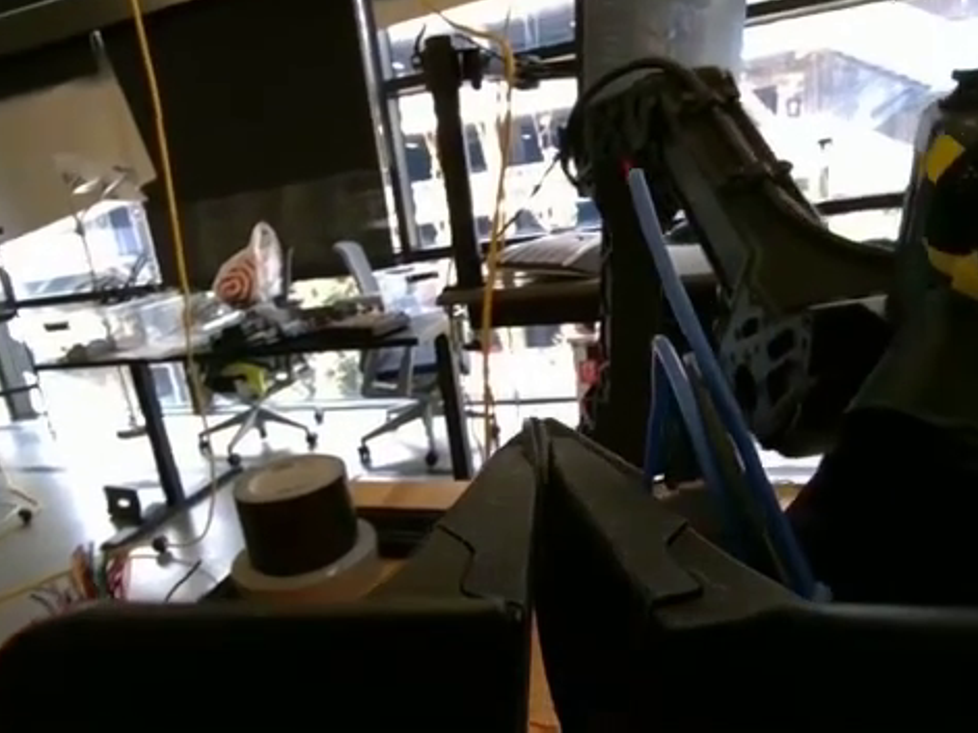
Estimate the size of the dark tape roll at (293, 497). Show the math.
Actual size ≈ 9.8 cm
Edge pixels: (241, 527), (350, 503)
Apparent size = sqrt((350 - 241)^2 + (527 - 503)^2) = 112 px
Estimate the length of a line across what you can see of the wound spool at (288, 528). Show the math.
Actual size ≈ 12.2 cm
Edge pixels: (241, 528), (372, 528)
Apparent size = 372 - 241 = 131 px
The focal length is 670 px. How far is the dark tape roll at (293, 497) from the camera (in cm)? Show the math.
Depth = focal length * actual size / apparent size = 670 * 9.8 / 112 = 58.6 cm
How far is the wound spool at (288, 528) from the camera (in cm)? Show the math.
Depth = focal length * actual size / apparent size = 670 * 12.2 / 131 = 62.4 cm
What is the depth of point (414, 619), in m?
0.036
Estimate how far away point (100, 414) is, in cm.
379.9
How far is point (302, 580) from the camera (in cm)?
58.1
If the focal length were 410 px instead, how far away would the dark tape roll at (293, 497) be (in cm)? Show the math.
Depth = focal length * actual size / apparent size = 410 * 9.8 / 112 = 35.9 cm
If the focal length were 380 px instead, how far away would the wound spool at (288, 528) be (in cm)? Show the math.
Depth = focal length * actual size / apparent size = 380 * 12.2 / 131 = 35.4 cm
